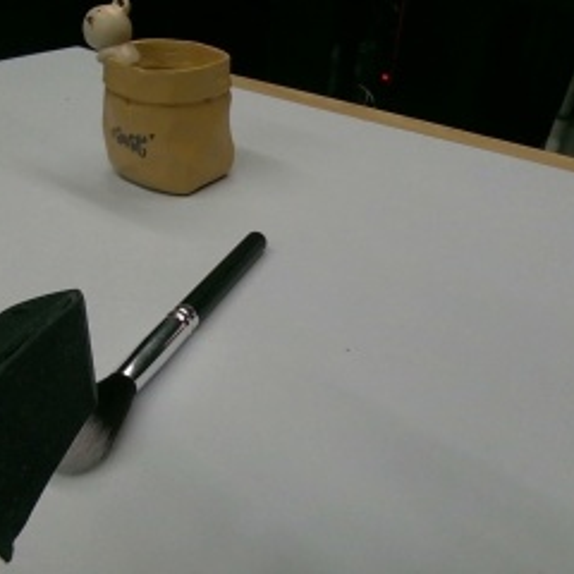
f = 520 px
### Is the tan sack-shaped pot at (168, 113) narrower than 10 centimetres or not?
yep

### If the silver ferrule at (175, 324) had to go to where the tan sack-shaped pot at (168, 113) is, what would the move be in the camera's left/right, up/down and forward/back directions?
2.4 centimetres left / 11.5 centimetres up / 8.5 centimetres forward

